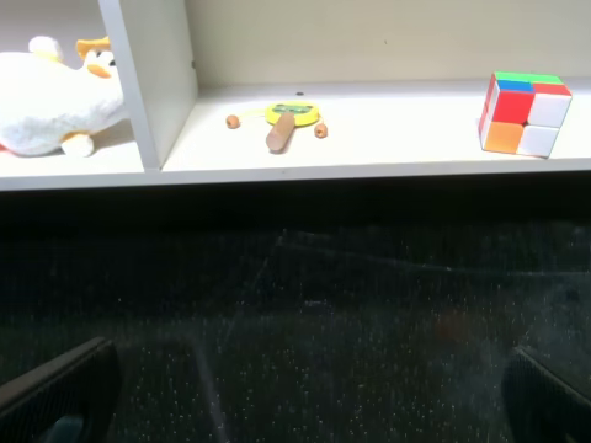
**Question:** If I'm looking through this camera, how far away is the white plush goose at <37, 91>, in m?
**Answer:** That's 0.294 m.

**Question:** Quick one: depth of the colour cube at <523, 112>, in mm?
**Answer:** Depth: 283 mm.

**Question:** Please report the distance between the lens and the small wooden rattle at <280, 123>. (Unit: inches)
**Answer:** Maybe 13.6 in.

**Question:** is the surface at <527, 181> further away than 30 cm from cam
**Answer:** Yes.

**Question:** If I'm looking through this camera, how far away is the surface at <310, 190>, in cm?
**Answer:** I'd estimate 44.6 cm.

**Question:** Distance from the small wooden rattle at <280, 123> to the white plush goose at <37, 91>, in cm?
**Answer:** About 17.9 cm apart.

